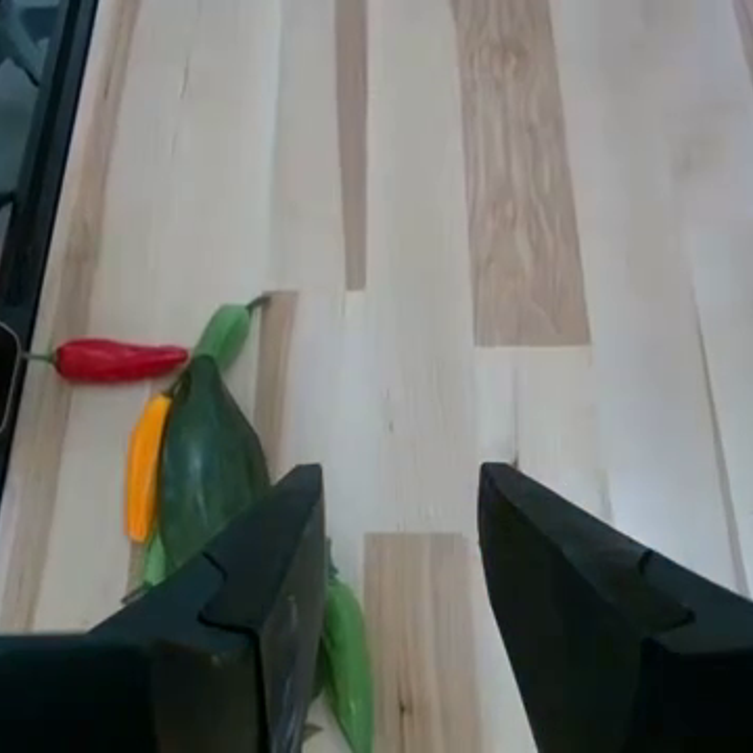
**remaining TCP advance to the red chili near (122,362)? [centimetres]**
~15.9 centimetres

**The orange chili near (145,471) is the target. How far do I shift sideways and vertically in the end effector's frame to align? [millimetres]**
left 81 millimetres, down 62 millimetres

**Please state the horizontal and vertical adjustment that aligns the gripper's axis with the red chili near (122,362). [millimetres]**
left 97 millimetres, down 33 millimetres

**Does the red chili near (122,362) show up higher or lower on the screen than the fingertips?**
higher

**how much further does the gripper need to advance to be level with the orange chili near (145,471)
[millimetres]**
~123 millimetres

